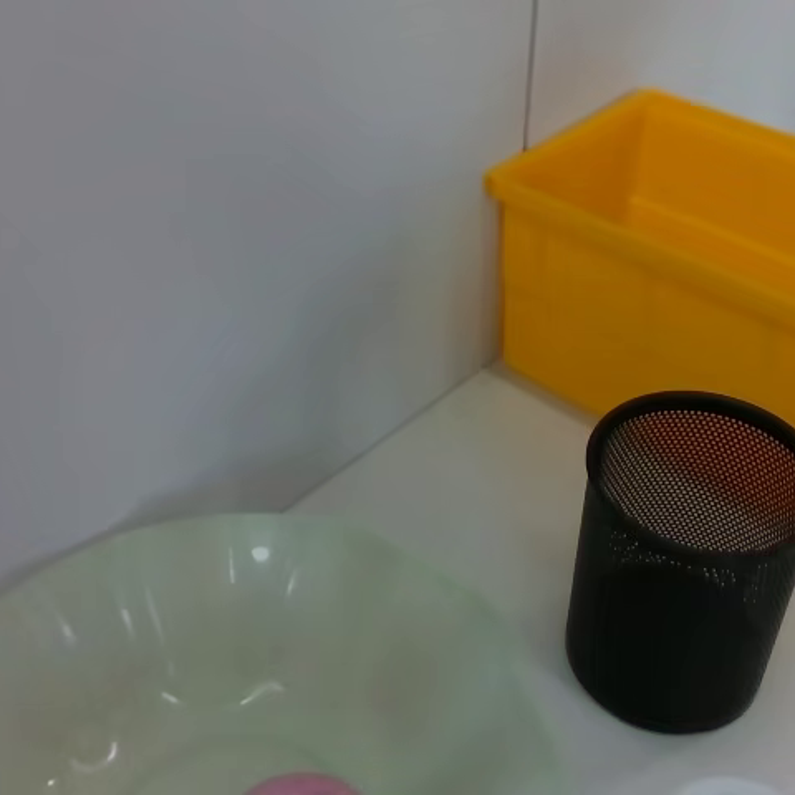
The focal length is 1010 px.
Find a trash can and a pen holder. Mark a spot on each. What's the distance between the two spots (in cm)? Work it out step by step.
Trash can: at (678, 282), depth ≈ 43.6 cm
Pen holder: at (698, 555), depth ≈ 32.1 cm
Difference in the image plane ≈ 10.2 cm
Depth difference = 43.6 - 32.1 = 11.5 cm
Straight-line distance = √(difference in the image plane² + depth difference²) = √(10.2² + 11.5²) = 15.4 cm
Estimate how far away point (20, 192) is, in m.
0.298
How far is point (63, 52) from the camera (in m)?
0.291
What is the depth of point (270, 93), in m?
0.358
